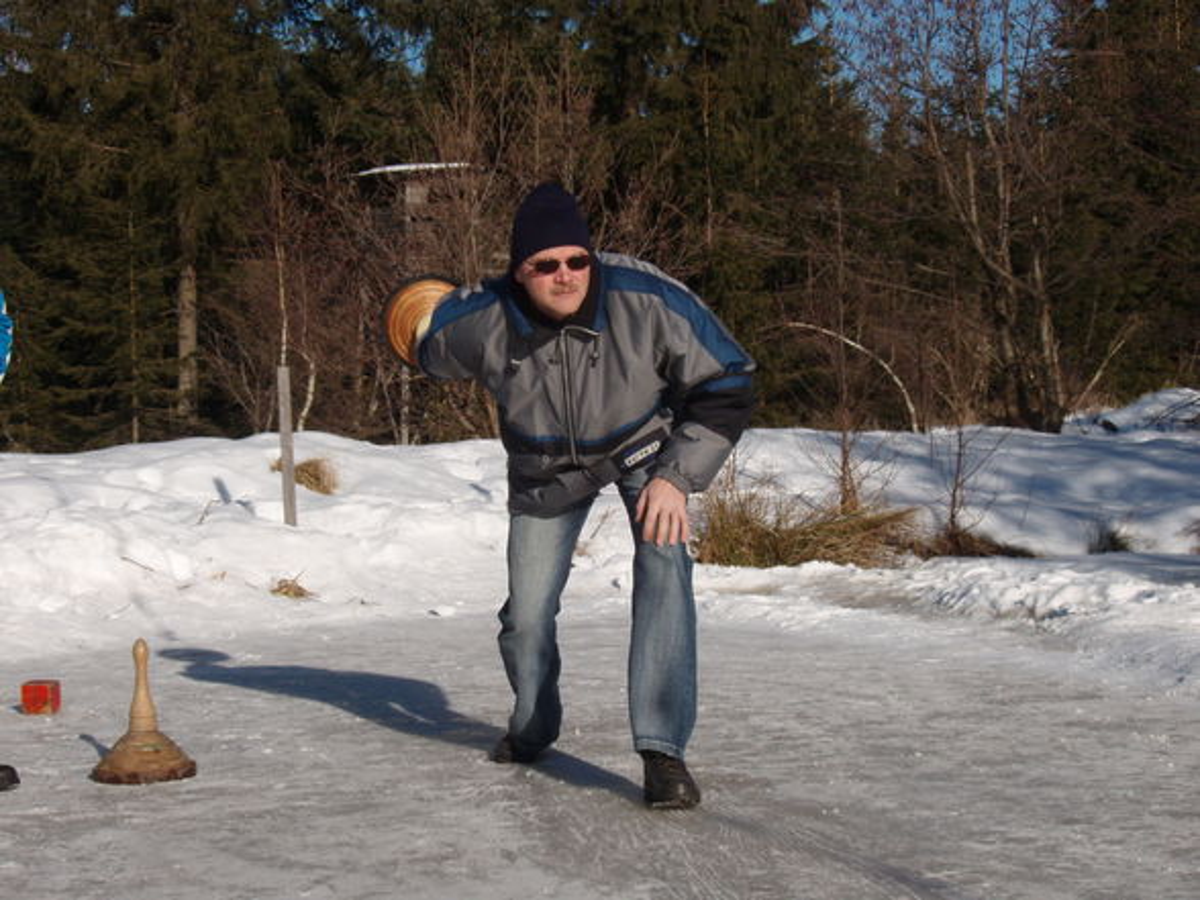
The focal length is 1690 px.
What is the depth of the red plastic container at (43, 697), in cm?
635.2
